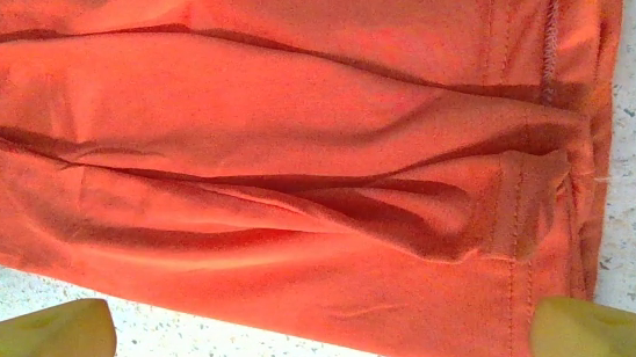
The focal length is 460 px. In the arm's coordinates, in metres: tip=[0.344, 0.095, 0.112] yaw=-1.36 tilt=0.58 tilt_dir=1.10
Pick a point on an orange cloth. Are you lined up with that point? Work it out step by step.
Orange cloth: at (326, 125)
Where the gripper would land: (419, 226)
Offset right in the image ≈ -0.044 m
Offset up in the image ≈ 0.035 m
Image right, in the arm's axes = (cos(yaw), sin(yaw)) = (cos(-1.36), sin(-1.36)) = (0.209, -0.978)
Image up, in the arm's axes = (-sin(yaw), cos(yaw)) = (0.978, 0.209)
Move = offset right · image right + offset up · image up = -0.044 · (0.209, -0.978) + 0.035 · (0.978, 0.209) = (0.025, 0.050) m
Goal = tip + move = (0.344, 0.095) + (0.025, 0.050) = (0.369, 0.145) m
Distance to move = √(0.025² + 0.050²) = 0.056 m
Lined up (within 0.02 m)? 0.056 ≥ 0.02, so no
